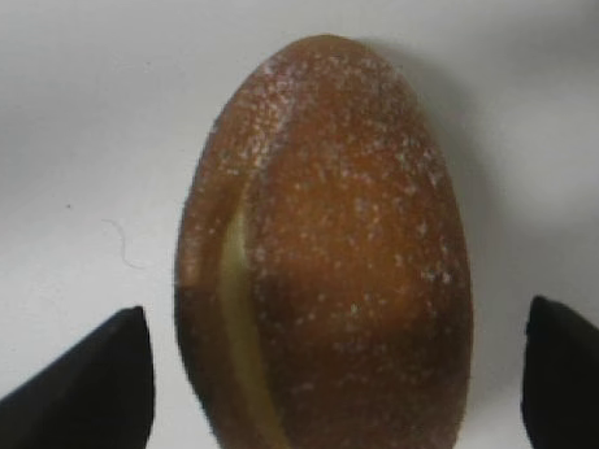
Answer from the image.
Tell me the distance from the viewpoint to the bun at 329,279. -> 11.5 centimetres
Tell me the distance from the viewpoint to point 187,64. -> 19.0 centimetres
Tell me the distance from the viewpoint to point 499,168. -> 18.0 centimetres
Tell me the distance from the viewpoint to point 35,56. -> 19.6 centimetres
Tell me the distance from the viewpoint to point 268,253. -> 11.5 centimetres
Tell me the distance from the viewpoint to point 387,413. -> 12.1 centimetres
